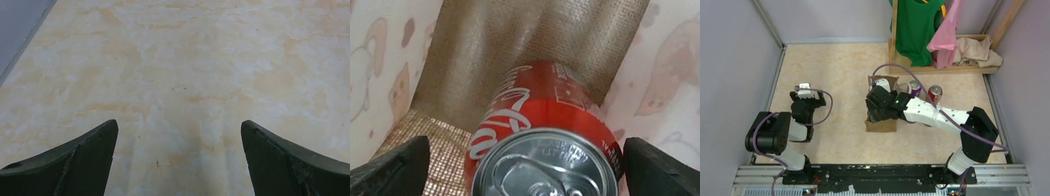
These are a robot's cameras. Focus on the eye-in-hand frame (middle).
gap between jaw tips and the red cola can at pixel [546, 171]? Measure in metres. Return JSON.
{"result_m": 0.022}
